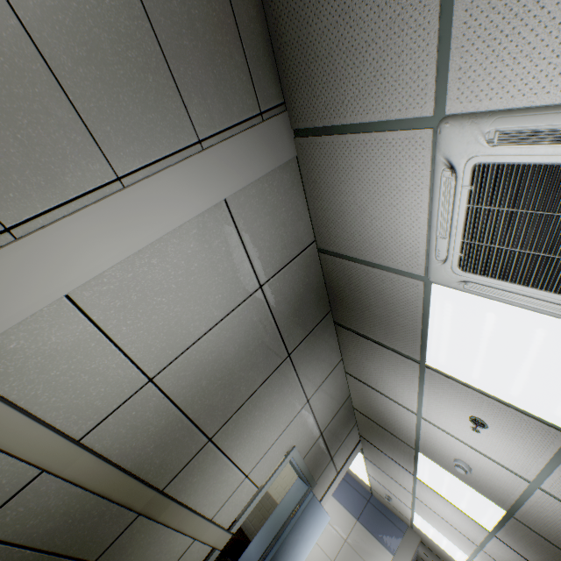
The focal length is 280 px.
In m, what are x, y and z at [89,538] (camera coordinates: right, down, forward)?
(-1.24, 1.68, 1.83)

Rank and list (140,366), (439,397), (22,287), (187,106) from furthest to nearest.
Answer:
(439,397), (140,366), (187,106), (22,287)

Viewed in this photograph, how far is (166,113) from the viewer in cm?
142

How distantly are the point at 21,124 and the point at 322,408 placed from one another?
12.4ft

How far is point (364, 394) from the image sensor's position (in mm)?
3816

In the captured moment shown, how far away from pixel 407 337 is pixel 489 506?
8.64 feet

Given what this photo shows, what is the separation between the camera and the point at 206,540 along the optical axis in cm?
265

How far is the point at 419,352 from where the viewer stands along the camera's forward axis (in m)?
2.47

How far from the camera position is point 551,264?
1.32 metres

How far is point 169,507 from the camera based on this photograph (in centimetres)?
218

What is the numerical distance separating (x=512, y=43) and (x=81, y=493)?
3.06m

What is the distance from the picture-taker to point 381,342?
9.10 ft

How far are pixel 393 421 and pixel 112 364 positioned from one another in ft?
11.4

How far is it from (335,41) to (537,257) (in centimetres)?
147

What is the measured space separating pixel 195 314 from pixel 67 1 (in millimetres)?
1551

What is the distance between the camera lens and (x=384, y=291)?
2.31m

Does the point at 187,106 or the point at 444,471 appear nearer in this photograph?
the point at 187,106

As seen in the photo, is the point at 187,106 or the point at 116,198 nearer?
the point at 116,198

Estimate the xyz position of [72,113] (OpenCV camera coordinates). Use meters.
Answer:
(-0.87, -0.70, 1.17)

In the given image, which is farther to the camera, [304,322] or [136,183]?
[304,322]

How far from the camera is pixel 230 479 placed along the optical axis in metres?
2.72

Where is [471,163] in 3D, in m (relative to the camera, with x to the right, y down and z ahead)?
(0.88, -0.54, 1.30)

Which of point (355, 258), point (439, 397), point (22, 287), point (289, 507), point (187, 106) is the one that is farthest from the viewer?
point (289, 507)
